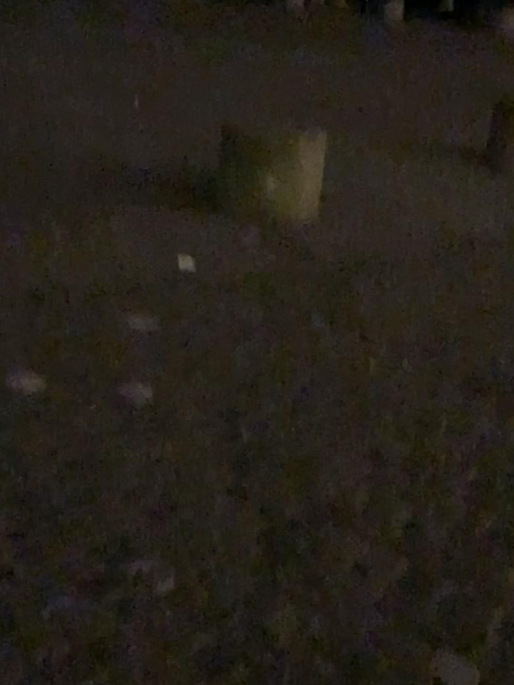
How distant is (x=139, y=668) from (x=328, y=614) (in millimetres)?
385

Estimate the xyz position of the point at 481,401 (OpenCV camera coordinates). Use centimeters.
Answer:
(62, 16, 296)

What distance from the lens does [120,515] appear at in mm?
2243

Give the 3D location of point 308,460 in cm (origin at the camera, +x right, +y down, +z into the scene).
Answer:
(12, 28, 255)

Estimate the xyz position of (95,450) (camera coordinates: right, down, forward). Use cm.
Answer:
(-38, 25, 249)

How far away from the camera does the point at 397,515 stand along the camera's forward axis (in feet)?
7.75

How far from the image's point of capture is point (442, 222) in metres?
4.66

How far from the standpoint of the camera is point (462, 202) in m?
4.99

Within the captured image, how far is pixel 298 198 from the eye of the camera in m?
4.60

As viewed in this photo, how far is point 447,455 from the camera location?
2641 millimetres

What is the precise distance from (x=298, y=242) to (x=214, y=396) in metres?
1.47

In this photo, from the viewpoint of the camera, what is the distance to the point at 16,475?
2349mm

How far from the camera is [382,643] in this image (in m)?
1.95

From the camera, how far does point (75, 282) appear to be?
11.6 ft
